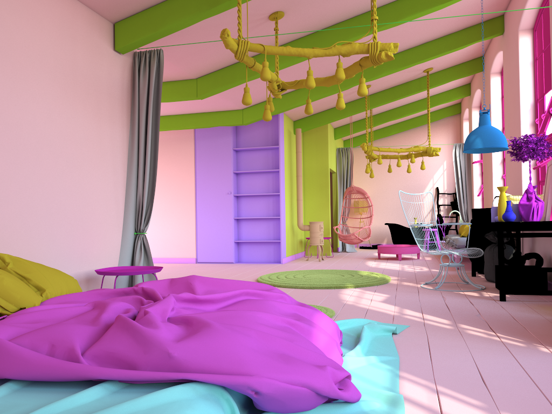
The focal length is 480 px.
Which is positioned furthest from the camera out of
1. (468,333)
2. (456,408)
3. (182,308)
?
(468,333)

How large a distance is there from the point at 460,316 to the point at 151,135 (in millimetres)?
3569

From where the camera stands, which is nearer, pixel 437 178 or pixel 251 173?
pixel 251 173

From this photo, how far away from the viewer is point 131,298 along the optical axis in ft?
9.34

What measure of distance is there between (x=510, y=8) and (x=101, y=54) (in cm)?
604

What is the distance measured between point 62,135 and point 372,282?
405 cm

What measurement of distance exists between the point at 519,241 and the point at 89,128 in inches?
229

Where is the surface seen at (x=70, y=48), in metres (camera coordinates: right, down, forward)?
(-1.85, -1.48, 4.31)

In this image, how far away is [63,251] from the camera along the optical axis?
416 cm

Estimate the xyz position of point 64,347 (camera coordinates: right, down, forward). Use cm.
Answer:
(-87, 56, 198)

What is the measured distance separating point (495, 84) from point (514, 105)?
2171mm

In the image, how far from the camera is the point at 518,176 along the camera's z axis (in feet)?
22.9

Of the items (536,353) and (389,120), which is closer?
(536,353)

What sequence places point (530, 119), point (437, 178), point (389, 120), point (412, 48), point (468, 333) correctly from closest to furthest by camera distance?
point (468, 333)
point (530, 119)
point (412, 48)
point (389, 120)
point (437, 178)

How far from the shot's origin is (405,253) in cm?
975

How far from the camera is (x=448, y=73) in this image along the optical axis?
9838mm

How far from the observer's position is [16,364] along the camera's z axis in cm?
189

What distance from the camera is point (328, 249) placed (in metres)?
11.4

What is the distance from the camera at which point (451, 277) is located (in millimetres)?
6886

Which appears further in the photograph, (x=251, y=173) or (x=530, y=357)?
(x=251, y=173)

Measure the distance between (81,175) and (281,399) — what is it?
10.7 feet

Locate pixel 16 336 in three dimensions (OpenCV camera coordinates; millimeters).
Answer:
(-1168, 556, 2151)

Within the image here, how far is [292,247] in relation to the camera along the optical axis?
10363mm
